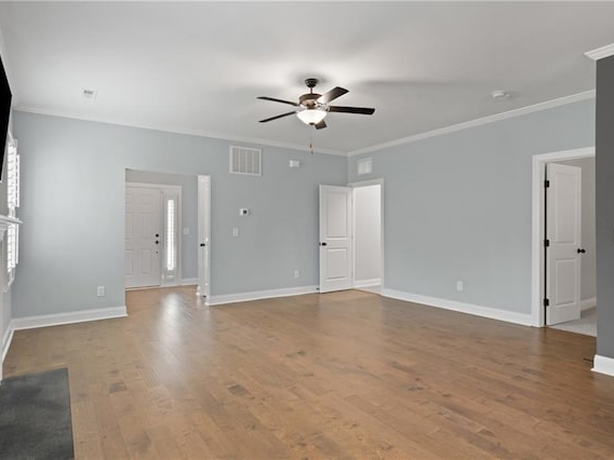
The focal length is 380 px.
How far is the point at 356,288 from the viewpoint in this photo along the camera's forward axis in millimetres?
7715

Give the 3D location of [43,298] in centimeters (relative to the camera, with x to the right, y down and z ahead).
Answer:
(-335, 87, 478)

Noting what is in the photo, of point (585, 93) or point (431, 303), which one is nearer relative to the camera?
point (585, 93)

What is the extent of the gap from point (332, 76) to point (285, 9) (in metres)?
1.25

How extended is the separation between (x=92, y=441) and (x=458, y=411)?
2.32m

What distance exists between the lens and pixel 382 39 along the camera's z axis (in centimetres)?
310

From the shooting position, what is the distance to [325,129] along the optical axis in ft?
19.3

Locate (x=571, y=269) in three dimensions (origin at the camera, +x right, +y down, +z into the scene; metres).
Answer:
(3.53, 0.53, 5.23)

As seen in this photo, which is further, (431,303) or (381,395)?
(431,303)

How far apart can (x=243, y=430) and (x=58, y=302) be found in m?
3.79

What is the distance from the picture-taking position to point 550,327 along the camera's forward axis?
4836 mm

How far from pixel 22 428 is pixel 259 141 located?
5164 millimetres

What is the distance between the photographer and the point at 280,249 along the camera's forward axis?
6.90 meters

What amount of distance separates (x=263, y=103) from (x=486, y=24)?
8.38ft

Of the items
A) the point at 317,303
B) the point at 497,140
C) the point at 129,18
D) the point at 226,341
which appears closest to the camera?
the point at 129,18

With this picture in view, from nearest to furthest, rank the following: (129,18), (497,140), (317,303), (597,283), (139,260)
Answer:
(129,18) < (597,283) < (497,140) < (317,303) < (139,260)

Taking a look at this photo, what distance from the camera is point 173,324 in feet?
16.1

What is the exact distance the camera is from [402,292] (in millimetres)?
6621

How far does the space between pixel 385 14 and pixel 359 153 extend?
189 inches

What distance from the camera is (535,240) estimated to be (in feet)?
16.1

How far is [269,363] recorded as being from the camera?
11.6 feet

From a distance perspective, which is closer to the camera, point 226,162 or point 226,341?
point 226,341

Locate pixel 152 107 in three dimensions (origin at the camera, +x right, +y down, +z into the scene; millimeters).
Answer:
(-1925, -1531, 4735)
